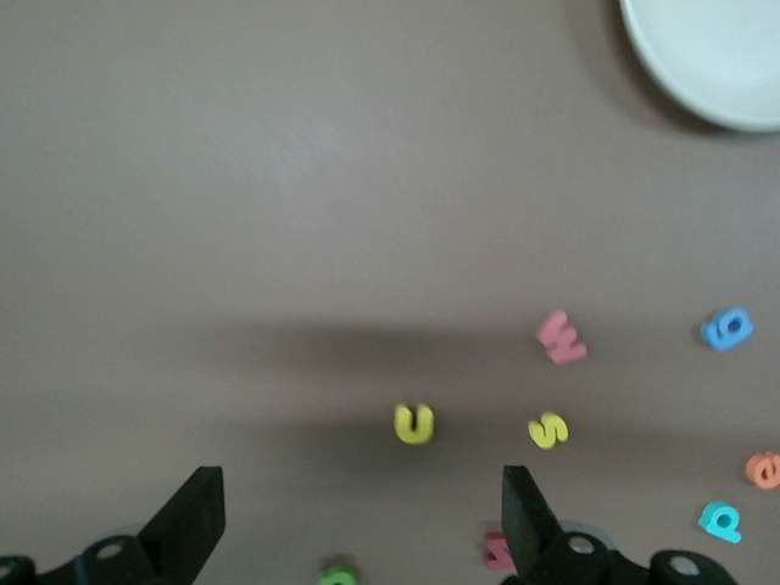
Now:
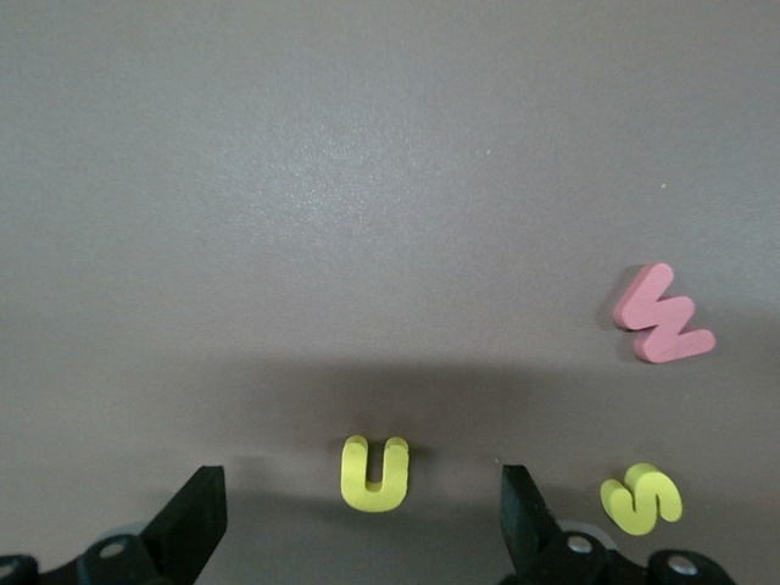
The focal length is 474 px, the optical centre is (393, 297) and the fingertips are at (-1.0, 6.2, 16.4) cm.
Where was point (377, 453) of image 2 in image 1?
[414, 413]
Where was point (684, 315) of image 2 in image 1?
[571, 337]
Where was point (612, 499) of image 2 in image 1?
[534, 430]
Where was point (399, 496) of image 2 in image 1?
[428, 435]
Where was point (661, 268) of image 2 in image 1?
[559, 312]
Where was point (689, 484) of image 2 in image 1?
[572, 421]
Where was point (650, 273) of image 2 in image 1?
[554, 315]
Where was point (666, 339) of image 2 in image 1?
[562, 351]
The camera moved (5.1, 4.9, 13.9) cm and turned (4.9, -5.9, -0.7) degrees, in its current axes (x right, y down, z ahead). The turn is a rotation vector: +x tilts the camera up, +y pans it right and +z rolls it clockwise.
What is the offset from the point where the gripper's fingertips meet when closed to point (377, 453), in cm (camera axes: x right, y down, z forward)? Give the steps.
Same point in image 1: (414, 413)
Lens distortion: small
Without the rotation = (414, 413) rotated by (-4.9, 5.9, 0.7) degrees = (463, 459)
Parallax in x = 463 - 377 = 86 px
Pixels from centre = 463 - 393 = 70 px
Depth = (focal length × move right - pixels from centre × move ahead) / parallax = (474 × 5.1 - 70 × 13.9) / 86 = (2417.4 - 973) / 86 = 1444.4 / 86 = 16.8 cm
Right of the camera = (x - centre x) × depth / focal length = (377 - 393) × 16.8 / 474 = -0.6 cm
Down from the camera = (y - centre y) × depth / focal length = (453 - 297) × 16.8 / 474 = 5.5 cm
Offset = (right, down, depth) - fingertips = (-0.6, 5.5, 16.8) - (-1.0, 6.2, 16.4) = (0.4, -0.7, 0.4) cm
Between the fingers? maybe
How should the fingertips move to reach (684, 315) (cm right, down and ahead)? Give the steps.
Same point in image 1: (571, 337)
Lens distortion: small
Without the rotation = (571, 337) rotated by (-4.9, 5.9, 0.7) degrees = (631, 384)
Parallax in y = 384 - 315 = 69 px
Pixels from centre = 384 - 297 = 87 px
Depth = (focal length × move down - pixels from centre × move ahead) / parallax = (474 × 4.9 - 87 × 13.9) / 69 = (2322.6 - 1209.3) / 69 = 1113.3 / 69 = 16.1 cm
Right of the camera = (x - centre x) × depth / focal length = (684 - 393) × 16.1 / 474 = 9.9 cm
Down from the camera = (y - centre y) × depth / focal length = (315 - 297) × 16.1 / 474 = 0.6 cm
Offset = (right, down, depth) - fingertips = (9.9, 0.6, 16.1) - (-1.0, 6.2, 16.4) = (10.9, -5.6, -0.3) cm
Between the fingers? no
